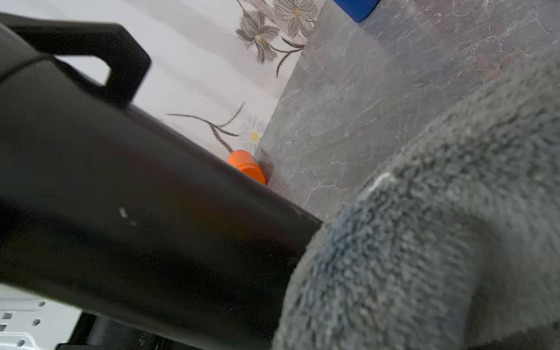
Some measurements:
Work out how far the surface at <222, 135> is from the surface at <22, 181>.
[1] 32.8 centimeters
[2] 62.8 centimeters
[2] 62.8 centimeters
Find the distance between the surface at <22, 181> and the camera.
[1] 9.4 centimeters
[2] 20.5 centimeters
[1] 9.4 centimeters
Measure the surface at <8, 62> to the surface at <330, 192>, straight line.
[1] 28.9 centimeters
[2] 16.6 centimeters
[1] 28.9 centimeters
